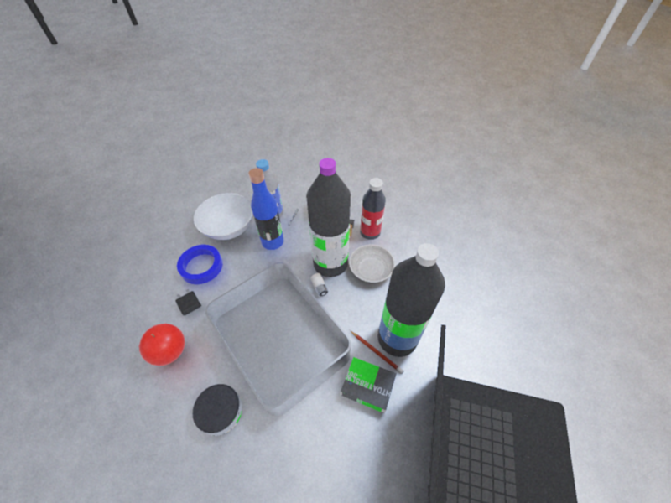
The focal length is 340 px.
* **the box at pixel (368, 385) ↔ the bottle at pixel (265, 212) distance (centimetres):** 42.7
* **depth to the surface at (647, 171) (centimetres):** 105.6
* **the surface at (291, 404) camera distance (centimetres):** 63.7
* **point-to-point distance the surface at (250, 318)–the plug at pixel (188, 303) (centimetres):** 14.6
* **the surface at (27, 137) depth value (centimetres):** 118.2
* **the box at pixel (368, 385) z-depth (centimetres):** 65.2
